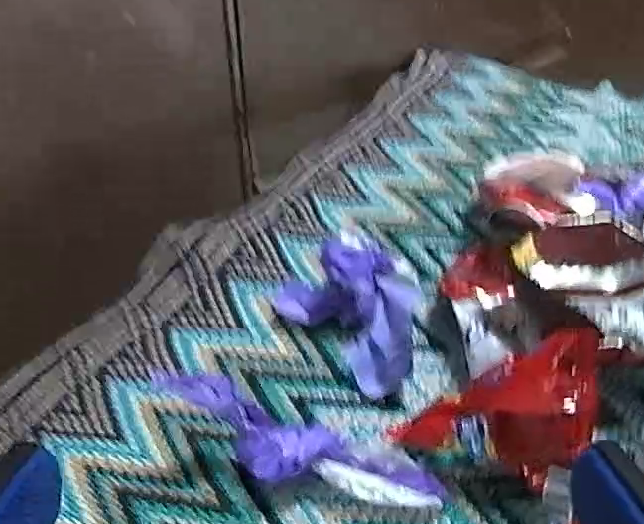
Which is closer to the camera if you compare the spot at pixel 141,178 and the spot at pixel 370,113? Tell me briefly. the spot at pixel 141,178
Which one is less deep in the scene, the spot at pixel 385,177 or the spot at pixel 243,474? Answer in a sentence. The spot at pixel 243,474 is closest.
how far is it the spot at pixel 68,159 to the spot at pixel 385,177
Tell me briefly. Approximately 218 millimetres.
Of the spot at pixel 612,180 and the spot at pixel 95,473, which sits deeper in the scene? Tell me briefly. Looks like the spot at pixel 612,180.
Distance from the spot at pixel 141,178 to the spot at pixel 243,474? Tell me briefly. About 244 millimetres, straight-line.
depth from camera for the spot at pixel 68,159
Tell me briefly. About 373 millimetres.
